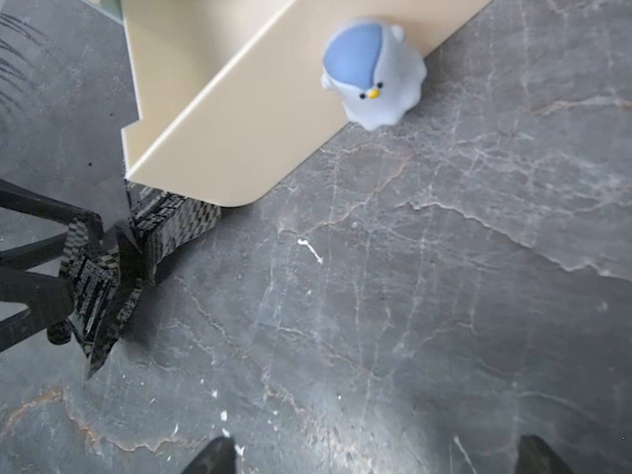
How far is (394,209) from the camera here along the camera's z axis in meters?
0.140

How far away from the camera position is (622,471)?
8.9 centimetres

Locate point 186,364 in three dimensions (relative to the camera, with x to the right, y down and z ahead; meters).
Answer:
(-0.054, 0.051, 0.195)

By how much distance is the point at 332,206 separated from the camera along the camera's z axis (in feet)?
0.520

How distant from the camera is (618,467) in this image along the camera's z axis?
0.089 metres

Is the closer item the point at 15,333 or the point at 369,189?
the point at 369,189

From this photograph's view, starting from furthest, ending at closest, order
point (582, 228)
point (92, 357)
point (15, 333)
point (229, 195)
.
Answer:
point (92, 357) > point (15, 333) > point (229, 195) > point (582, 228)

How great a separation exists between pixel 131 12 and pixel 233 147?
94mm

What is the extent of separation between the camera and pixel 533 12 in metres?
0.120

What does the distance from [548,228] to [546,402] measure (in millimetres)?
42

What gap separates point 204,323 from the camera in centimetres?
19.3

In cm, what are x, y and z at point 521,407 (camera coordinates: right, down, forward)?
(5.4, 4.1, 10.5)

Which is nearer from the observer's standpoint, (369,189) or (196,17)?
(369,189)

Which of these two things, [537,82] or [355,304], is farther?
[355,304]

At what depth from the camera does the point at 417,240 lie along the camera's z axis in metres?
0.133

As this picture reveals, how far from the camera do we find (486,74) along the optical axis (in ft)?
0.415

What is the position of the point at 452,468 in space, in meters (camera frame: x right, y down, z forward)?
(0.038, 0.059, 0.114)

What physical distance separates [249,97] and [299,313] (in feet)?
0.241

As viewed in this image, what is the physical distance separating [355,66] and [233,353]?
0.117m

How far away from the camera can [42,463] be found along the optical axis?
0.256m

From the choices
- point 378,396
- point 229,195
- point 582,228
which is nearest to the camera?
point 582,228

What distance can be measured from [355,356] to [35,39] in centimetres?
45.6
